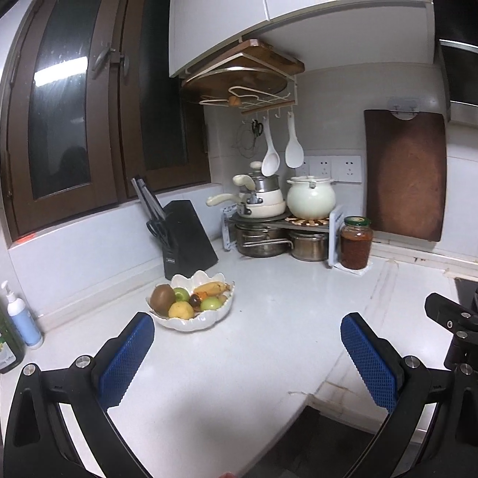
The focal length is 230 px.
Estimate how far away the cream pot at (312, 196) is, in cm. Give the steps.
Actual size ≈ 13.1 cm
Opposite edges: (311, 175), (311, 219)
Size in pixels = 219 − 175 = 44 px
Distance = focal length × actual size / size in pixels = 230 × 13.1 / 44 = 68.5 cm
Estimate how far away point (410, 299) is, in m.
0.442
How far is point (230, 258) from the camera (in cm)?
79.2
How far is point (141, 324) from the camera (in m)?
0.097
